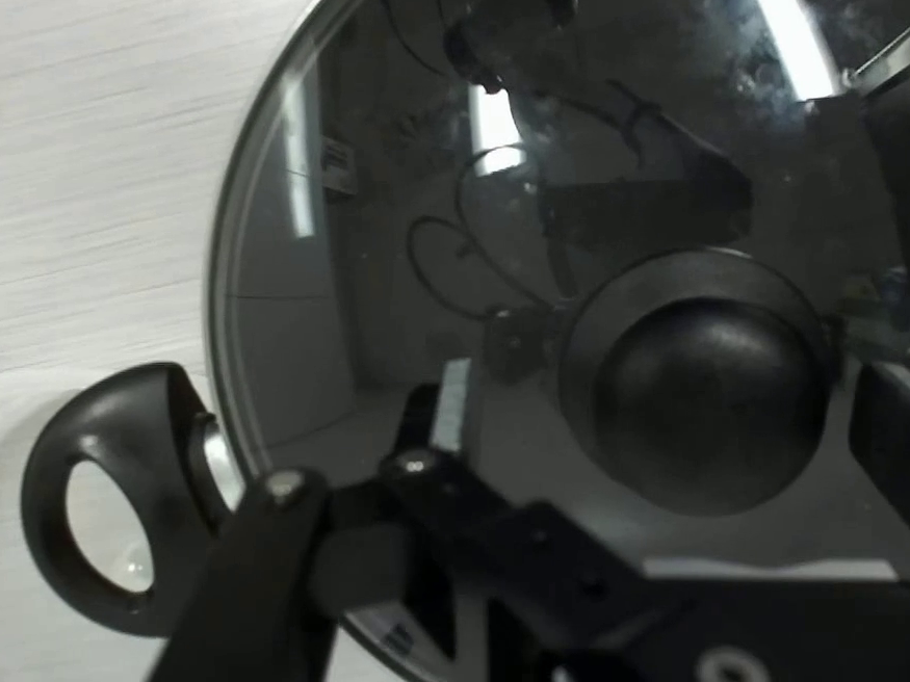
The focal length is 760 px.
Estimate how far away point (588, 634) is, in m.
0.08
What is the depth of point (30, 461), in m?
0.22
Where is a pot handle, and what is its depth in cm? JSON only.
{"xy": [131, 425], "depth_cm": 21.9}
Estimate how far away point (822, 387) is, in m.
0.15
